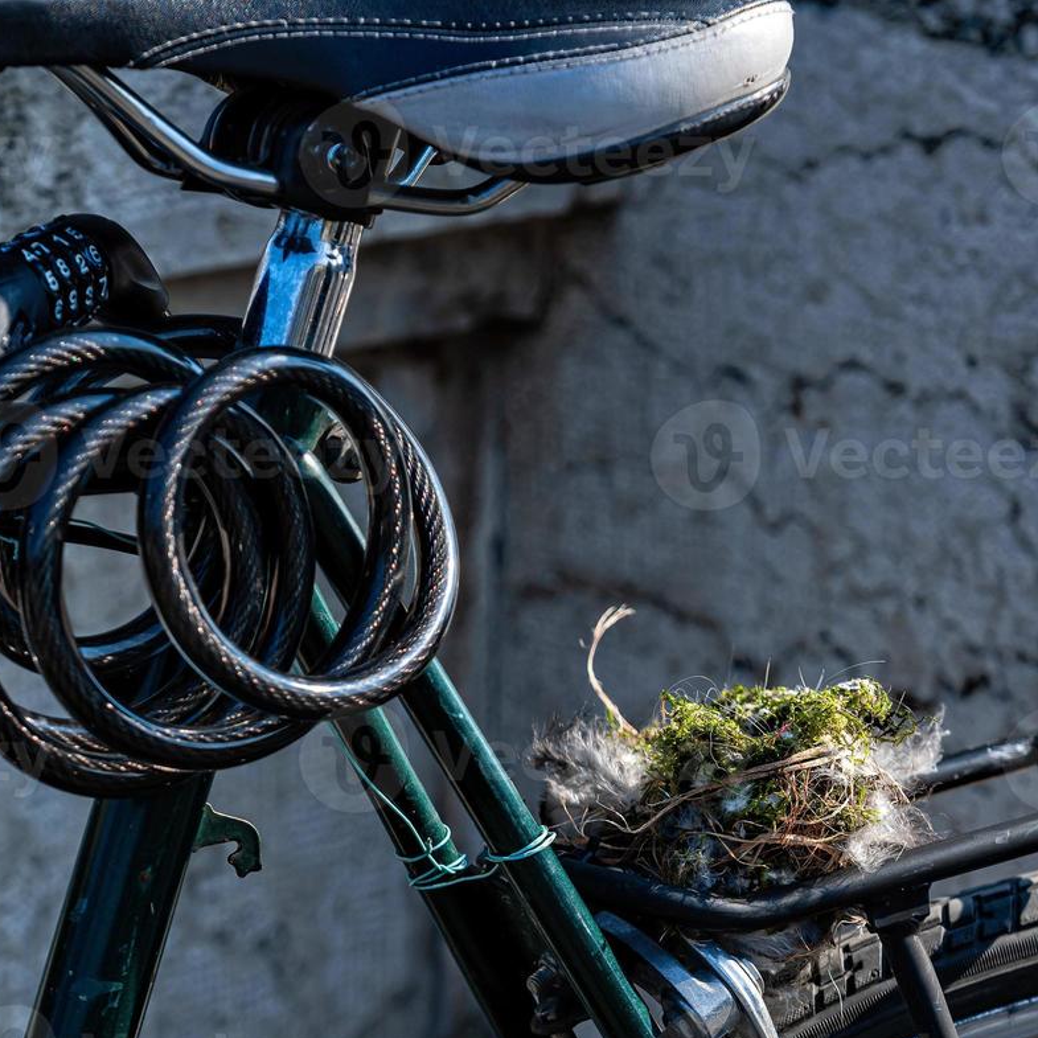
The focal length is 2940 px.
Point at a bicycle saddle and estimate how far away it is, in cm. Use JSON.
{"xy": [347, 32], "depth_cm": 77.9}
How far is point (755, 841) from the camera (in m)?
0.849
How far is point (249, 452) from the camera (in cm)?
76.7
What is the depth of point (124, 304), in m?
0.795
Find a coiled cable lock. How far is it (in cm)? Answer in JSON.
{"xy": [180, 541], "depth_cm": 73.2}
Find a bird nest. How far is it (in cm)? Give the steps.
Location: (742, 782)
Opposite edges: (548, 790), (936, 759)
Span in pixels = √((936 - 548)² + (790 - 759)²) = 389 px
Physical span ≈ 11.5 cm
Depth = focal length · physical span / span in pixels = 2940 · 11.5 / 389 = 86.9 cm
